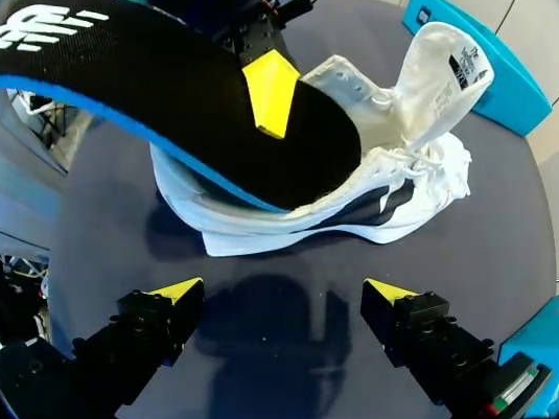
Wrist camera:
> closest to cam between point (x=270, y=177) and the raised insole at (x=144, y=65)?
The raised insole at (x=144, y=65) is in front.
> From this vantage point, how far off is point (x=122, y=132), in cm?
About 22.9 centimetres from the camera.
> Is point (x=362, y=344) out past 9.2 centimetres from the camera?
yes
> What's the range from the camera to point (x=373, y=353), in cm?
15.9 centimetres.
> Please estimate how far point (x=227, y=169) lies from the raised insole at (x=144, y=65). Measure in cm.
They're about 5.1 centimetres apart.
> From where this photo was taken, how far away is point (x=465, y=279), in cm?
Around 17.7 centimetres.
